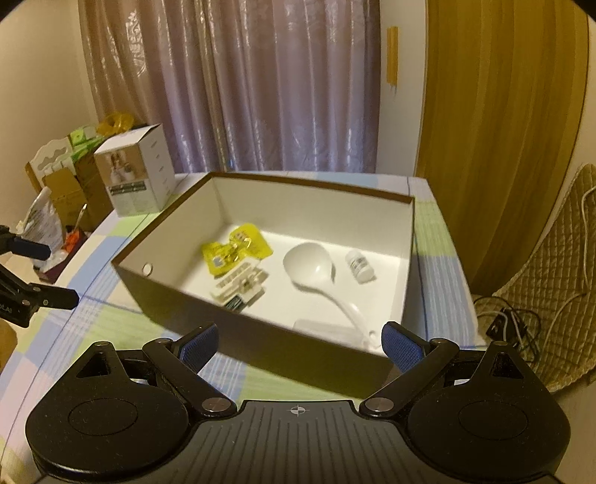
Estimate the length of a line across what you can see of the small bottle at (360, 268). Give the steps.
Real size ≈ 5.2 cm
Opposite edges: (349, 251), (368, 280)
Size in the image = √((368 - 349)² + (280 - 251)²) = 35 px
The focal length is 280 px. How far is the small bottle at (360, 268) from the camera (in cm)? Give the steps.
Depth = focal length × real size / size in the image = 280 × 5.2 / 35 = 41.6 cm
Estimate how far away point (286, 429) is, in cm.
5.1
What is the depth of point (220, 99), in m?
1.237
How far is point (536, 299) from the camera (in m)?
0.586
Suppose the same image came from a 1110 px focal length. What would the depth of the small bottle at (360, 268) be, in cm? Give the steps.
Depth = focal length × real size / size in the image = 1110 × 5.2 / 35 = 164.9 cm
